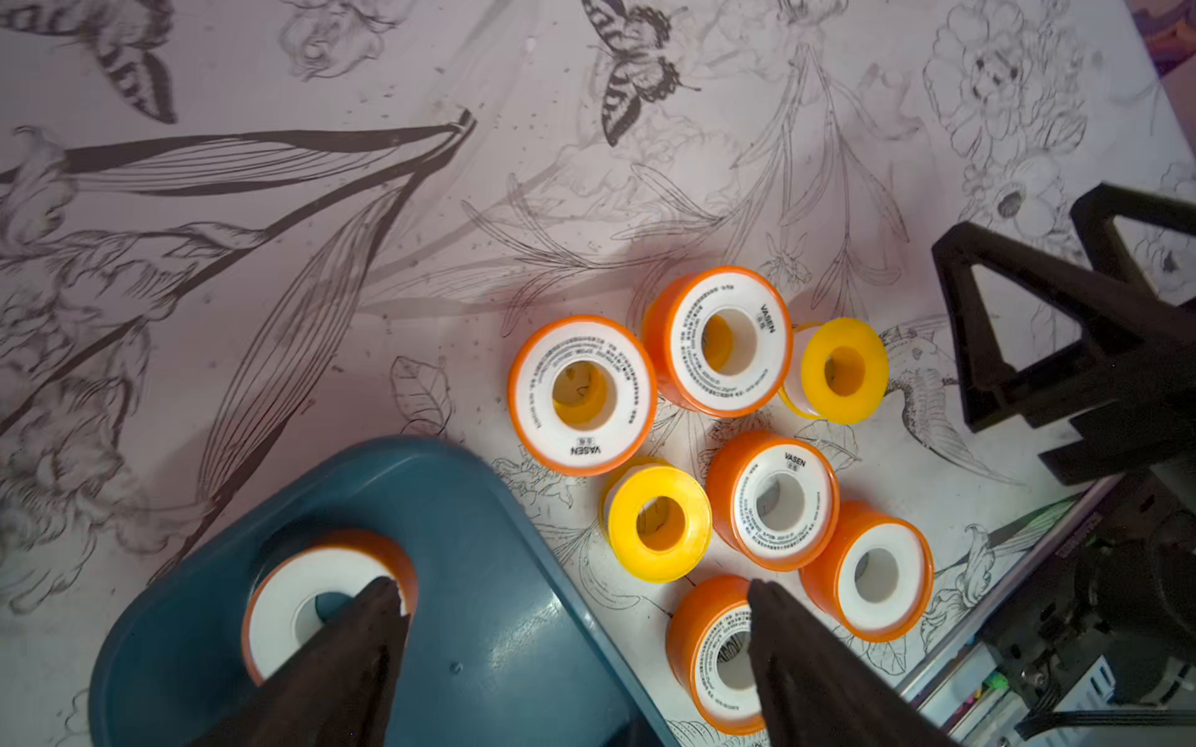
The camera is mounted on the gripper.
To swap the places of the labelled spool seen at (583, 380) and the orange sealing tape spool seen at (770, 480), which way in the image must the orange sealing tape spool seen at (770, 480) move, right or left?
Left

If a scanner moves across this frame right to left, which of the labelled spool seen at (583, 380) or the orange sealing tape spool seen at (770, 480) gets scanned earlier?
The orange sealing tape spool

